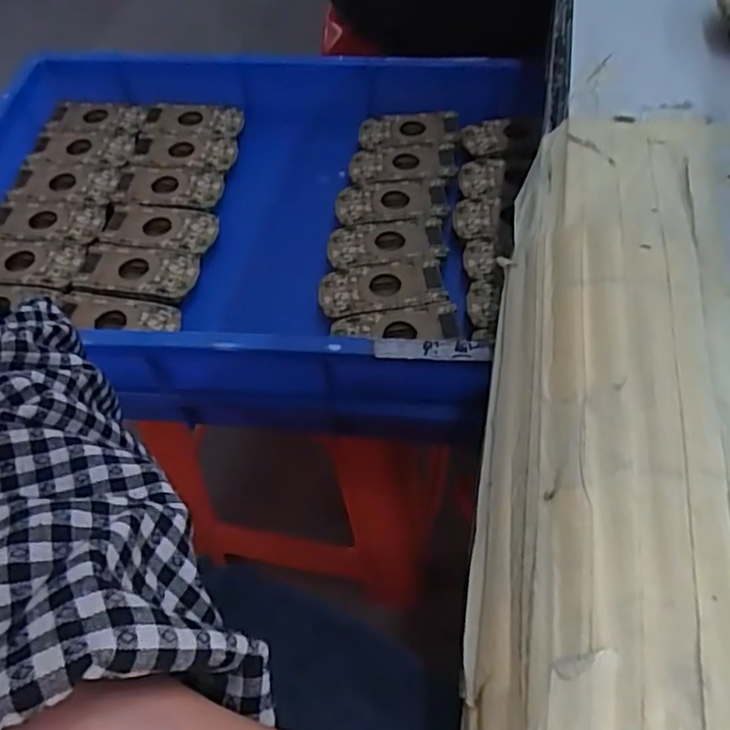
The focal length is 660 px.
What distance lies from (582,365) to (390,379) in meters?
0.244

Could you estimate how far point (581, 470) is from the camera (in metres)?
0.191

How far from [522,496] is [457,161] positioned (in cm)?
46.7

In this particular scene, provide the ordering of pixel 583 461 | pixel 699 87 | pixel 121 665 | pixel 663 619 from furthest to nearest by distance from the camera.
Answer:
1. pixel 699 87
2. pixel 583 461
3. pixel 663 619
4. pixel 121 665

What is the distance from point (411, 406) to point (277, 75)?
0.367m

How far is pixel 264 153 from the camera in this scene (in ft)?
2.266

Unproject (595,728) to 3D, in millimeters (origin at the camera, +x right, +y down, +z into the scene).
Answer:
(54, 85, 153)

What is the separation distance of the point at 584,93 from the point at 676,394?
17.4 cm

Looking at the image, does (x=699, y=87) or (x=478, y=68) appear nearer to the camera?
(x=699, y=87)

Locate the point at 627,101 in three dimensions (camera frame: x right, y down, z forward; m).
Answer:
(0.120, -0.120, 0.300)

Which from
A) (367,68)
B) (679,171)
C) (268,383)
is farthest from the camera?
(367,68)

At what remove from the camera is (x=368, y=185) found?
592 mm

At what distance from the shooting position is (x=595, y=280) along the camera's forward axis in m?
0.233

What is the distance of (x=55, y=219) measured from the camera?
0.584 m

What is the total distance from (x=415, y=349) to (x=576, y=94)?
0.576 ft

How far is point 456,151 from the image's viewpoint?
60.9cm

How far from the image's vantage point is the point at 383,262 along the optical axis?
536 millimetres

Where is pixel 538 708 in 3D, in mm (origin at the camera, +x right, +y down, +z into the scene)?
(42, 83, 160)

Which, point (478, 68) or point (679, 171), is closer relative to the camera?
point (679, 171)

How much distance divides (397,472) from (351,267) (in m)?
0.219

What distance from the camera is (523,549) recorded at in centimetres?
18.5

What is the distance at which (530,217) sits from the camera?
0.277m

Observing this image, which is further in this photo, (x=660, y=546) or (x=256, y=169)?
(x=256, y=169)
